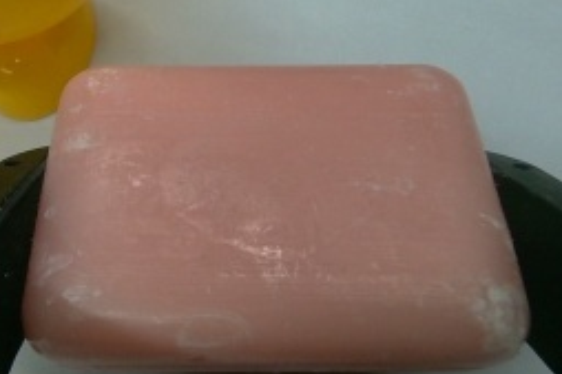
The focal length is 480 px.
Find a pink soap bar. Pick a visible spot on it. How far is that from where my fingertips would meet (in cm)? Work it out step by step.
Where the fingertips would meet: at (255, 193), depth ≈ 11.2 cm
Pink soap bar: at (273, 233), depth ≈ 6.9 cm
Forward = object depth - fingertip depth = 6.9 - 11.2 = -4.3 cm
Right of the fingertips ≈ -0.1 cm
Down from the fingertips ≈ 0.2 cm
Distance = sqrt(forward^2 + right^2 + down^2) = sqrt((-4.3)^2 + (-0.1)^2 + 0.2^2) = 4.3 cm
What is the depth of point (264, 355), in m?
0.063
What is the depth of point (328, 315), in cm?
6.3
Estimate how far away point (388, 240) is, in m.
0.067
